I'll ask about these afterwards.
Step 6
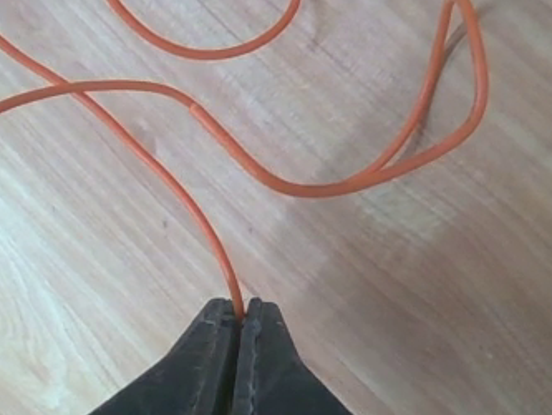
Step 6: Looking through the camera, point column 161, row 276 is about 0.184 m away.
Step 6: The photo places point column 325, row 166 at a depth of 0.154 m.
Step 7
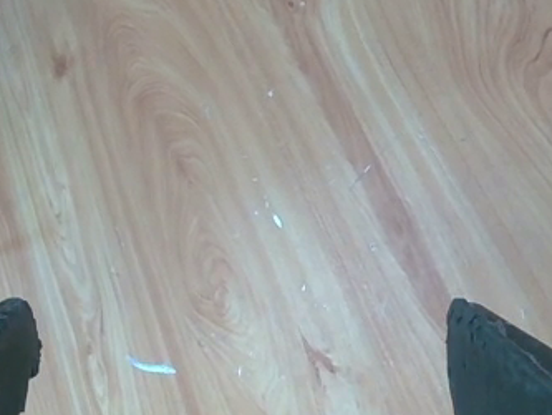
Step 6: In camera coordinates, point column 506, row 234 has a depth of 0.140 m.
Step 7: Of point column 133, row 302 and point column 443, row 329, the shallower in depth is point column 443, row 329.
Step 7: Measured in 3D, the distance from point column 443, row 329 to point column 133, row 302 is 0.175 m.
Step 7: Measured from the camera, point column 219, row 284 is 0.376 m away.
